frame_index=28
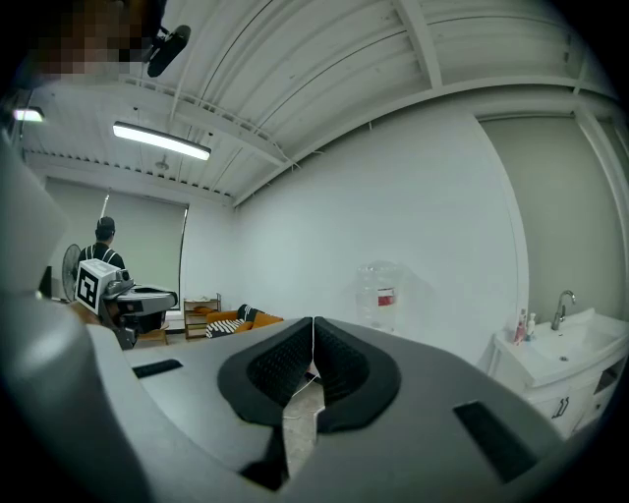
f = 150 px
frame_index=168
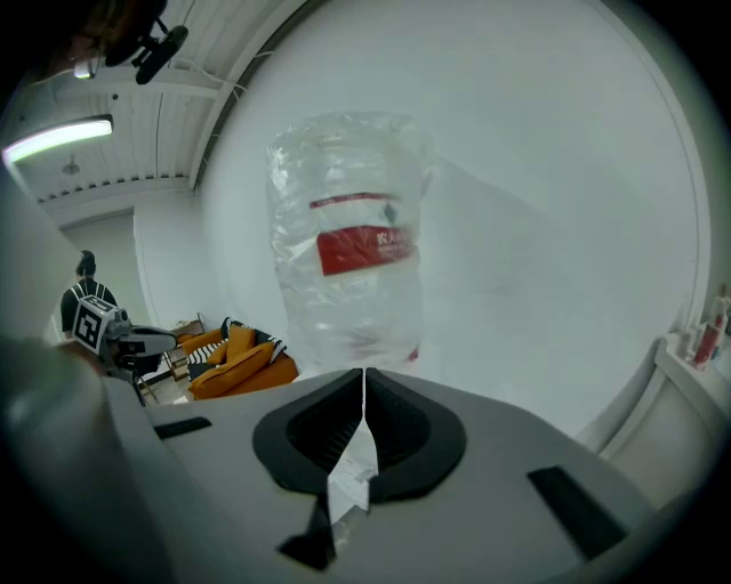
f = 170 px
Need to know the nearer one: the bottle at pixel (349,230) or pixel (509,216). The bottle at pixel (349,230).
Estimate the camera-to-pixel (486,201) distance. Around 31 cm.
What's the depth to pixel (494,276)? Around 33 cm.
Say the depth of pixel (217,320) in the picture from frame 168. Around 199 cm.
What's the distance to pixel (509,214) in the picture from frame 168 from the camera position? Around 29 cm.
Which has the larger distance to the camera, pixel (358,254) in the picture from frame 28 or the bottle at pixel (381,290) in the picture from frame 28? Pixel (358,254) in the picture from frame 28.
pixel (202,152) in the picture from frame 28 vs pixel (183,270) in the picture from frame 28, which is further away Pixel (183,270) in the picture from frame 28.
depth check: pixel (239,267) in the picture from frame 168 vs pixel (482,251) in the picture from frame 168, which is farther Pixel (239,267) in the picture from frame 168.
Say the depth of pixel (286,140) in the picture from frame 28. Around 160 cm.
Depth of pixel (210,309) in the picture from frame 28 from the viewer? Around 230 cm.
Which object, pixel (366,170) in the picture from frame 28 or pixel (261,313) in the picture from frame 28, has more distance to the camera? Pixel (261,313) in the picture from frame 28.
